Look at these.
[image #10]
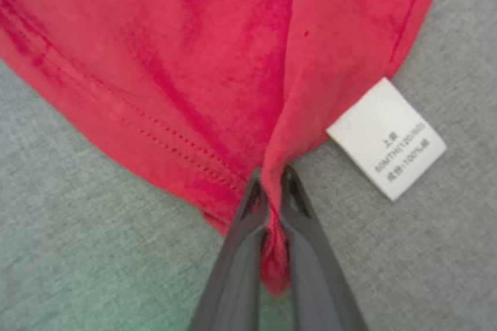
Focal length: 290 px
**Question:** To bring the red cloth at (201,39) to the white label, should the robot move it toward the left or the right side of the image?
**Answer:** right

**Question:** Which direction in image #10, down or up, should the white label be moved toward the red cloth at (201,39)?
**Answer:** up

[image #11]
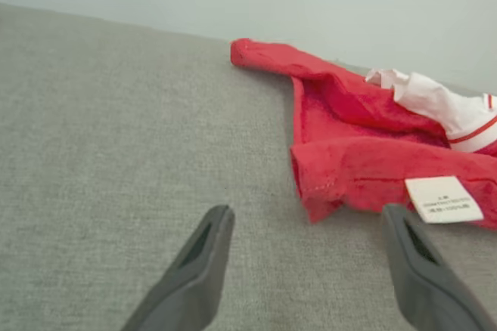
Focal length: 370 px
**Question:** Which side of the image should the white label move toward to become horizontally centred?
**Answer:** left

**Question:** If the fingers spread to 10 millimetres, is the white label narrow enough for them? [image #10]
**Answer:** No

